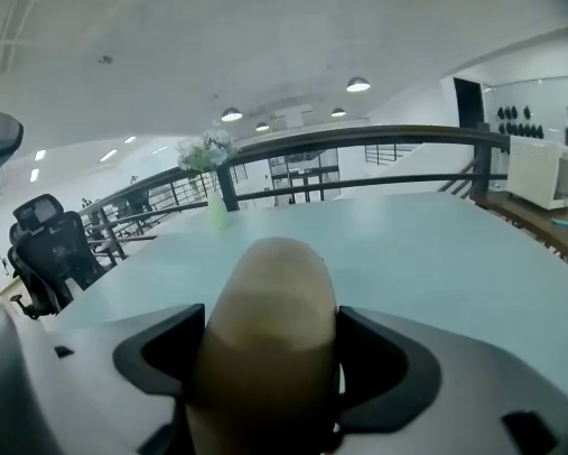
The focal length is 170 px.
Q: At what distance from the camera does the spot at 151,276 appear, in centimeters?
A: 34.5
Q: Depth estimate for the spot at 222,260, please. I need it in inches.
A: 14.9
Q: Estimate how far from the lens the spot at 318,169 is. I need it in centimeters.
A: 676.3
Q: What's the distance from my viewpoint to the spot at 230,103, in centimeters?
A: 424.4
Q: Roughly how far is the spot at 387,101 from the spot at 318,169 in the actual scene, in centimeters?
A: 352.2
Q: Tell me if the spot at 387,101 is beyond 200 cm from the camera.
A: Yes
